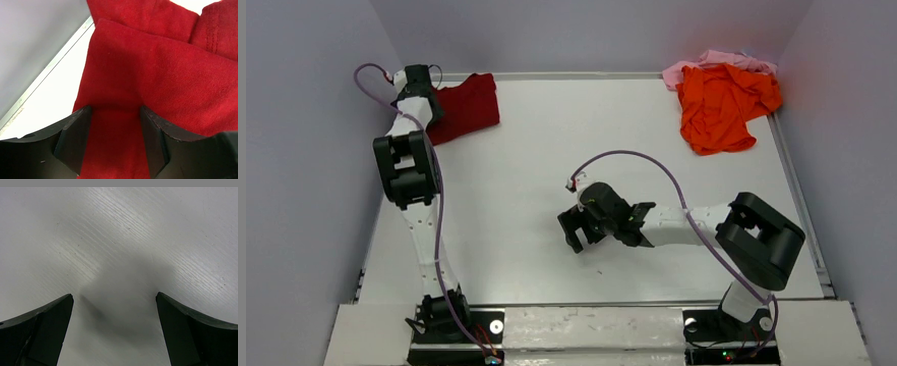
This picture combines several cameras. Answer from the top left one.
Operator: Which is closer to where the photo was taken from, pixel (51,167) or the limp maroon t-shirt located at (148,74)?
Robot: Pixel (51,167).
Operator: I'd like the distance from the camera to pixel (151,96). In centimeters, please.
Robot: About 14.1 cm.
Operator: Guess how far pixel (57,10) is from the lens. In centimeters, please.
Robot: About 14.7 cm.
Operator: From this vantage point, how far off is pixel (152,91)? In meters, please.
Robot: About 0.140 m.
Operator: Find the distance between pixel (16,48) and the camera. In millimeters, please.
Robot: About 143 mm.
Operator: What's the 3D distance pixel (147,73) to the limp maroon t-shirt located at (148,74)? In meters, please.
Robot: About 0.002 m.
